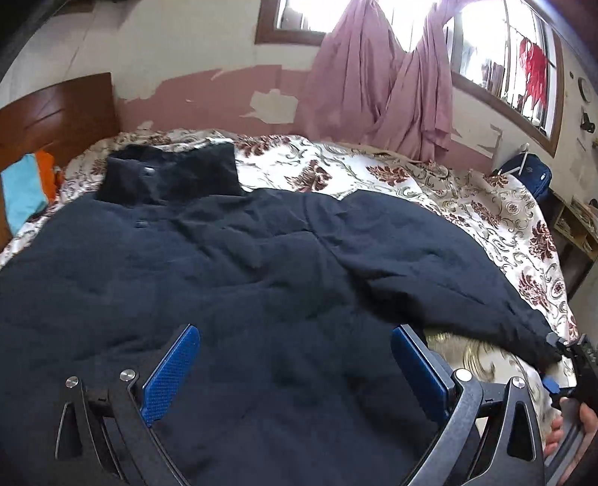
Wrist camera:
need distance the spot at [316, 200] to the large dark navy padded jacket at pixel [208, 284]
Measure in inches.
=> Roughly 7.8 in
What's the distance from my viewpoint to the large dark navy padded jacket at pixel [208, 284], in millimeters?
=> Roughly 222 mm
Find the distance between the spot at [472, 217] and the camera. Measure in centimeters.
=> Roughly 61.1 cm
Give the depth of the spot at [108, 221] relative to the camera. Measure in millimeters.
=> Roughly 232 mm
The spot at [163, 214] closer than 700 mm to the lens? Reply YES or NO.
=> YES
